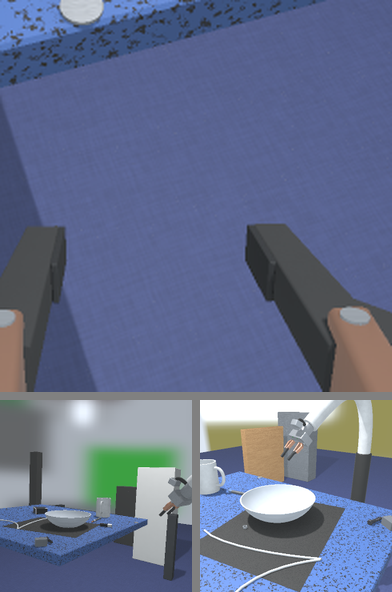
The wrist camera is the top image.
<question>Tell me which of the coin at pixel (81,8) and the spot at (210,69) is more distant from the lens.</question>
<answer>The spot at (210,69).</answer>
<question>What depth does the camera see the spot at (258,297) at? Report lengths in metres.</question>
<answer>I'd say 0.963 metres.</answer>
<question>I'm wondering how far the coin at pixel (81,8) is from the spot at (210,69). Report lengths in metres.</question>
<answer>I get 0.938 metres.</answer>
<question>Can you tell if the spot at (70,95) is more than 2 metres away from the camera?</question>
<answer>No.</answer>
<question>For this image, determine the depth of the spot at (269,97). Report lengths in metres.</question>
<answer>About 1.144 metres.</answer>
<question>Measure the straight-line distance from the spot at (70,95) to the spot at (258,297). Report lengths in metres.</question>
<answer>Roughly 0.531 metres in a straight line.</answer>
